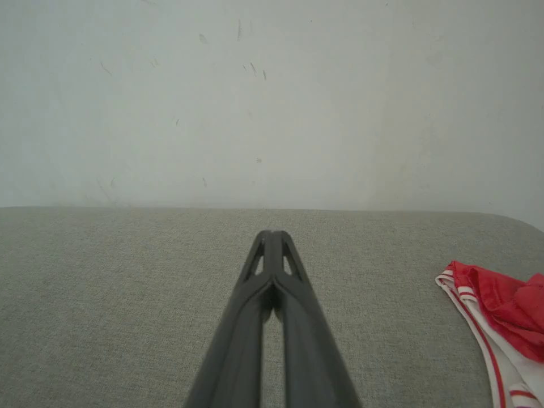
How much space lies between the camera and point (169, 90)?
1.695 ft

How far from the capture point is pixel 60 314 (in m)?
0.271

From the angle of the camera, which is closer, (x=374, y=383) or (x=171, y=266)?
(x=374, y=383)

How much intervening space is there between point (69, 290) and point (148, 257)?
86mm

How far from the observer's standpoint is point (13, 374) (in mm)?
222

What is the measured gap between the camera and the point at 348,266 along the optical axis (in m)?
0.311

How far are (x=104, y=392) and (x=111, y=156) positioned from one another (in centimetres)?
52.7

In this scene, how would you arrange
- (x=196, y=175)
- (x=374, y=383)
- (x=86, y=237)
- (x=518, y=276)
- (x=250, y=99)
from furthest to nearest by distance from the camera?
(x=196, y=175) → (x=250, y=99) → (x=86, y=237) → (x=518, y=276) → (x=374, y=383)

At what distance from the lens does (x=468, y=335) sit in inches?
8.98

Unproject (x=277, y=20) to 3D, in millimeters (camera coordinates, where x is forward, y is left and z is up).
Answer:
(432, -9, 288)

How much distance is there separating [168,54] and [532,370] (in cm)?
61.0

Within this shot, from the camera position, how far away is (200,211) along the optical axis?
1.541ft

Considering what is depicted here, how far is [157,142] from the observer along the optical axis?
577 mm

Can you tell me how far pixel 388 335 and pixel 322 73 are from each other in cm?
40.0

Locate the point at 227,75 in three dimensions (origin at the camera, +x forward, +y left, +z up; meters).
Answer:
(0.486, 0.077, 0.224)

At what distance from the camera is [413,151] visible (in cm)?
50.2

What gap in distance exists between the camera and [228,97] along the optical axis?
1.658 ft

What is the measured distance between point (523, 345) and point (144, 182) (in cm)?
66.3

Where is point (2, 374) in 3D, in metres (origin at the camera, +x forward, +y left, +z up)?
(0.222, 0.224, -0.142)

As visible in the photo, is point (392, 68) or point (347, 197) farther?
point (347, 197)

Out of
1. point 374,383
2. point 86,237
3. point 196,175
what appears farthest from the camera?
point 196,175

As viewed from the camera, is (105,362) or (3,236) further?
(3,236)

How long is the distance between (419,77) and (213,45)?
0.342 metres
